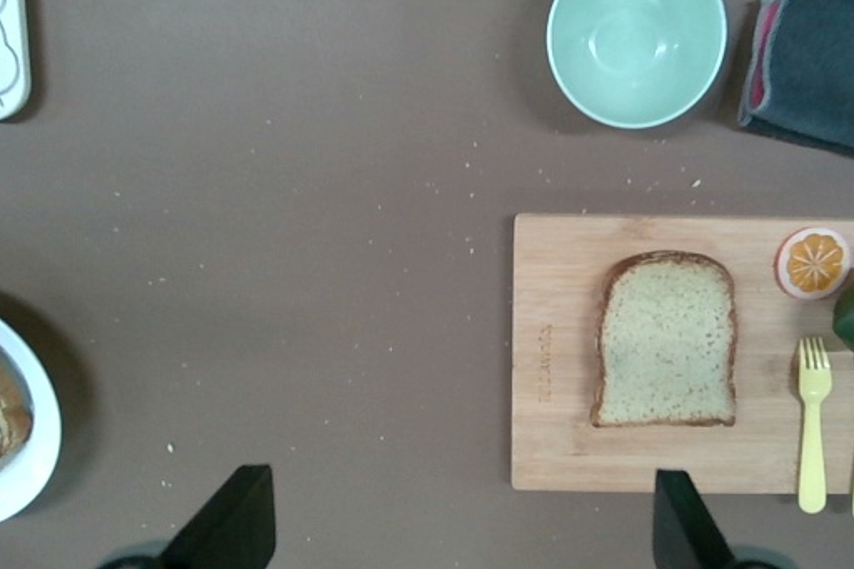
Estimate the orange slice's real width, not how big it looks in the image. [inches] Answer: 2.2 inches.
